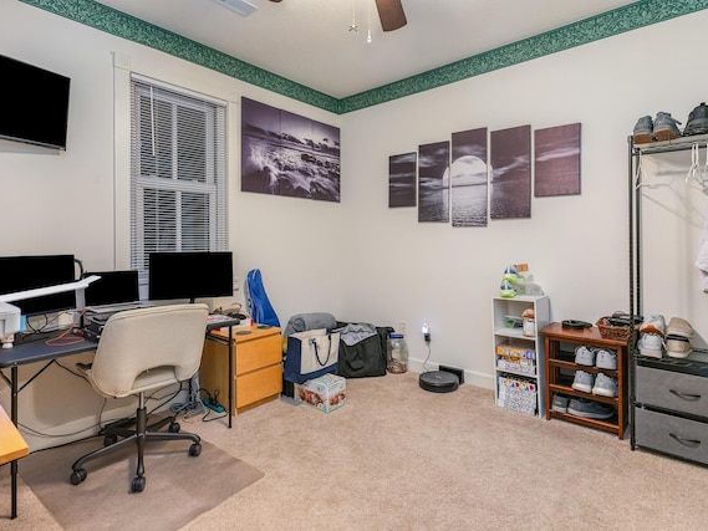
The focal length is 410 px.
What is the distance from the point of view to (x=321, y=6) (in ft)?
8.81

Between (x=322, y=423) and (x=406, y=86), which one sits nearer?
(x=322, y=423)

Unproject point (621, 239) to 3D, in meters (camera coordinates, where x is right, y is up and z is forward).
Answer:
(1.85, 0.18, 2.84)

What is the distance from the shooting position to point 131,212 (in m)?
2.89

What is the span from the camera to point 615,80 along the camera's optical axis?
2.84 m

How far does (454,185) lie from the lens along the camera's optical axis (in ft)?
11.9

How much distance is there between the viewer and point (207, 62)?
3.27 m

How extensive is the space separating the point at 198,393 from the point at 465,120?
124 inches

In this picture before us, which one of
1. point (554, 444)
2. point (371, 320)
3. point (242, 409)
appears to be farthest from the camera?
point (371, 320)

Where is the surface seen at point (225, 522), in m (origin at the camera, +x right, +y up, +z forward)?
(-0.57, -1.15, 1.82)

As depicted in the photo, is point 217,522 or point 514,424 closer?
point 217,522

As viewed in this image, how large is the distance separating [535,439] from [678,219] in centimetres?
167

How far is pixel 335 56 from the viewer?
3.42m

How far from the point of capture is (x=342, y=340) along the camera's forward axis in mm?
3732

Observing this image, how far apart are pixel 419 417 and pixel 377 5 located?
8.46 ft

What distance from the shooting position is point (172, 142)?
3.12 meters

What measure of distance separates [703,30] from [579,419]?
2568 mm

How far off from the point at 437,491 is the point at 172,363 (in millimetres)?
1545

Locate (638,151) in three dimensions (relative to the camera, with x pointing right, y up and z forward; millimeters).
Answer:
(1699, 683, 2456)

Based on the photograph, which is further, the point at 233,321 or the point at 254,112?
the point at 254,112

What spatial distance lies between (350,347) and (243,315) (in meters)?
1.03

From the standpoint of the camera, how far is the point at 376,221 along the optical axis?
420 centimetres

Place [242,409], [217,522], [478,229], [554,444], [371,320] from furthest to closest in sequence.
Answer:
[371,320] > [478,229] > [242,409] > [554,444] > [217,522]
